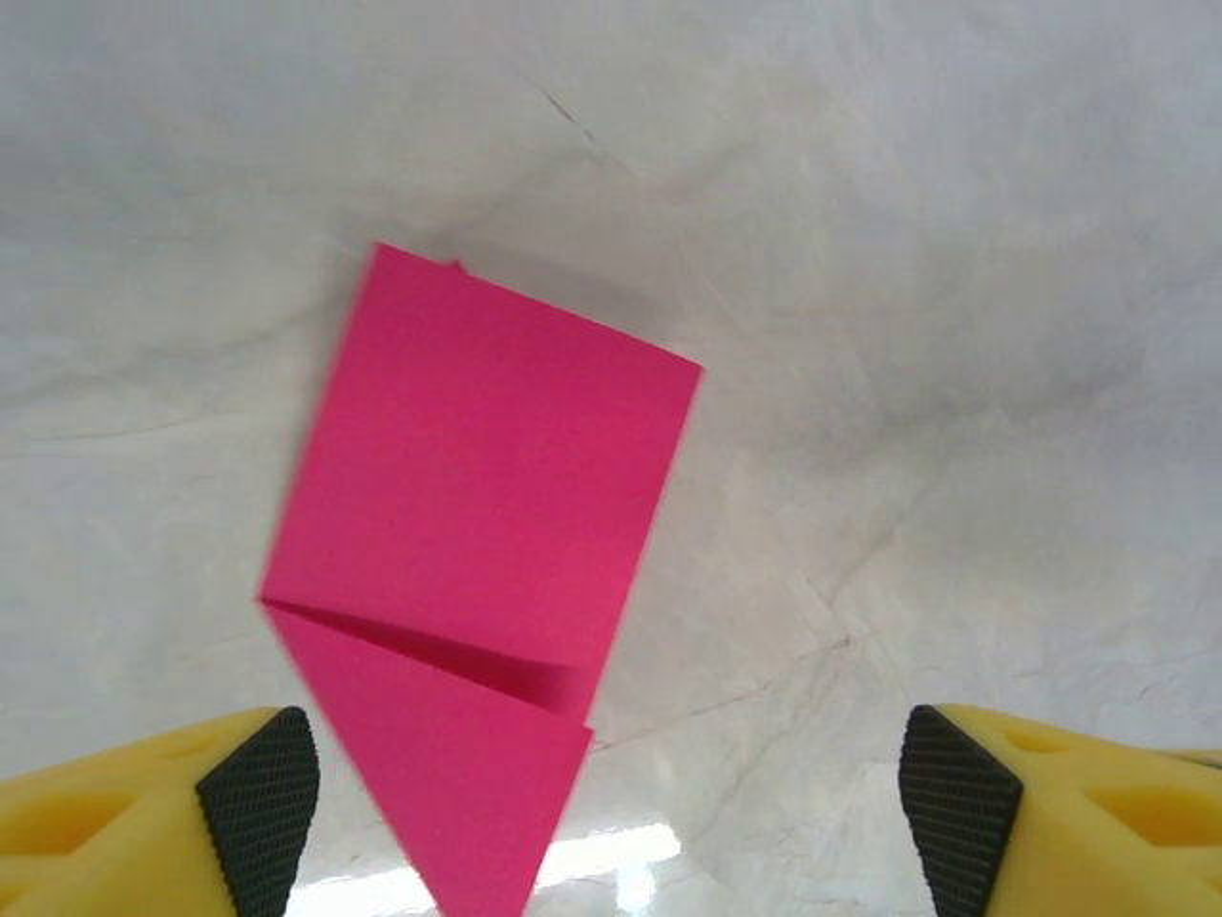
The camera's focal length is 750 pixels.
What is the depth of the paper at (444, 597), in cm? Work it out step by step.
Real span: about 14.3 cm
Edges: (381, 808), (534, 303)
Span in pixels = sqrt((534 - 381)^2 + (808 - 303)^2) = 528 px
Depth = focal length * real span / span in pixels = 750 * 14.3 / 528 = 20.3 cm
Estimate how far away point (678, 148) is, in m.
0.24
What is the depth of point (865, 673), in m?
0.27
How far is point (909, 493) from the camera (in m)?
0.28
